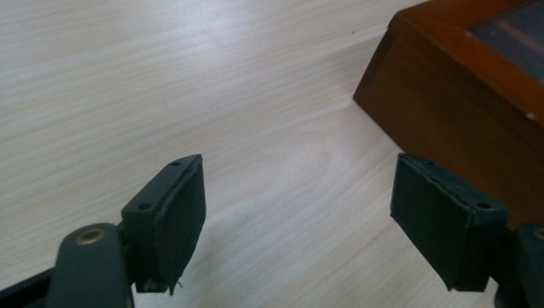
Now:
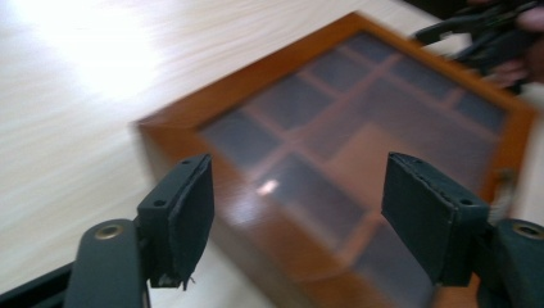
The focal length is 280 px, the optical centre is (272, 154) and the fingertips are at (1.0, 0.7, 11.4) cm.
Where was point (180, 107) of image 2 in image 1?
[449, 4]
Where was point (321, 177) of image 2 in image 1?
out of view
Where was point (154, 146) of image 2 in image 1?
[423, 40]
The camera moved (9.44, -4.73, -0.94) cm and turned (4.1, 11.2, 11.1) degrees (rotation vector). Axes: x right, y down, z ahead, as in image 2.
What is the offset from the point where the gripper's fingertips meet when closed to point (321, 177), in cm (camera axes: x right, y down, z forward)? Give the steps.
In image 1: out of view, so can't triangulate
Depth ≈ 16.7 cm
Right of the camera = (x − centre x) × depth ÷ focal length = (321 − 272) × 16.7 ÷ 280 = 2.9 cm
Down from the camera = (y − centre y) × depth ÷ focal length = (177 − 154) × 16.7 ÷ 280 = 1.4 cm
From the fingertips = (right, down, depth) − fingertips = (2.9, 1.4, 16.7) − (1.0, 0.7, 11.4) = (1.9, 0.7, 5.3) cm
Would the fingertips close on that exact spot? no
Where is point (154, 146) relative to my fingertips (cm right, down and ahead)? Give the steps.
In image 1: (423, 40)
Lens distortion: small
Corrected for the turn = (423, 40) rotated by (-4.1, -11.2, -11.1) degrees = (336, 51)
Parallax in x = 336 − 154 = 182 px
Pixels from centre = 336 − 272 = 64 px
Depth = (focal length × move right − pixels from centre × move ahead) ÷ parallax = (280 × 9.44 − 64 × (-0.94)) ÷ 182 = (2643.2 − (-60.16)) ÷ 182 = 2703.36 ÷ 182 = 14.9 cm
Right of the camera = (x − centre x) × depth ÷ focal length = (154 − 272) × 14.9 ÷ 280 = -6.3 cm
Down from the camera = (y − centre y) × depth ÷ focal length = (146 − 154) × 14.9 ÷ 280 = -0.4 cm
From the fingertips = (right, down, depth) − fingertips = (-6.3, -0.4, 14.9) − (1.0, 0.7, 11.4) = (-7.3, -1.1, 3.5) cm
Would the fingertips close on that exact spot? no
